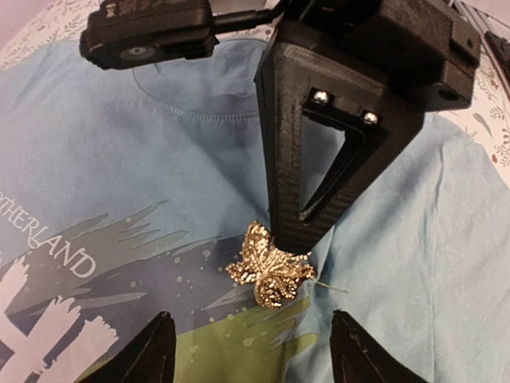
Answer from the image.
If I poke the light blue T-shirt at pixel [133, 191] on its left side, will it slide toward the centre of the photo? Yes.
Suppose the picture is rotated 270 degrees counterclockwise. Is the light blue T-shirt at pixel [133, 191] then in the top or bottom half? Top.
